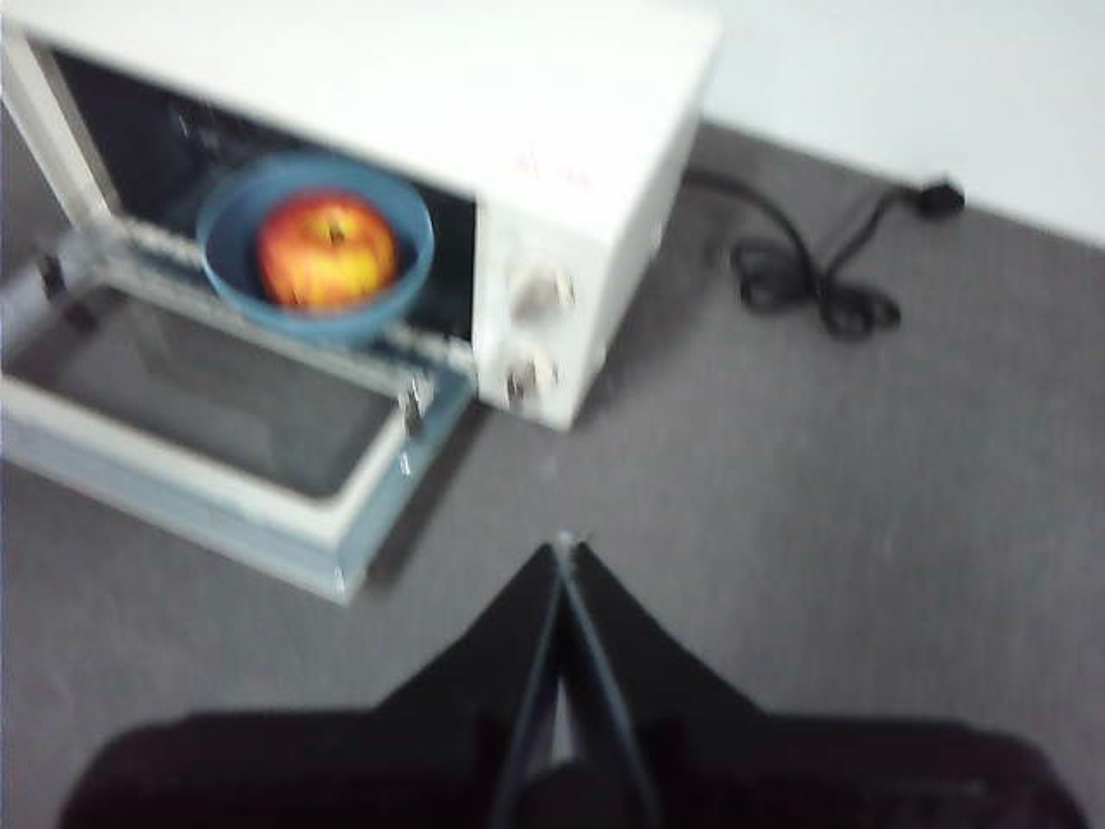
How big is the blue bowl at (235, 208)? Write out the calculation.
Physical size ≈ 12.1 cm
Endpoints: (201, 208), (425, 283)
Size in pixels = √((425 - 201)² + (283 - 208)²) = 236 px
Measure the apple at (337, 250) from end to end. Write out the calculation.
Physical size ≈ 6.8 cm
Endpoints: (258, 250), (396, 250)
Size in pixels = 396 - 258 = 138 px
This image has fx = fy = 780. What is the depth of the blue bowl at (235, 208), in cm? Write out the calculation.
Depth = focal length × physical size / size in pixels = 780 × 12.1 / 236 = 40.0 cm
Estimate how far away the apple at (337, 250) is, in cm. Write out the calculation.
Depth = focal length × physical size / size in pixels = 780 × 6.8 / 138 = 38.4 cm
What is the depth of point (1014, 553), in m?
0.528
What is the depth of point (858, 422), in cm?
56.8
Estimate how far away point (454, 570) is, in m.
0.471
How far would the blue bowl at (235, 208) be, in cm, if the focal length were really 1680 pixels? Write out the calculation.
Depth = focal length × physical size / size in pixels = 1680 × 12.1 / 236 = 86.1 cm
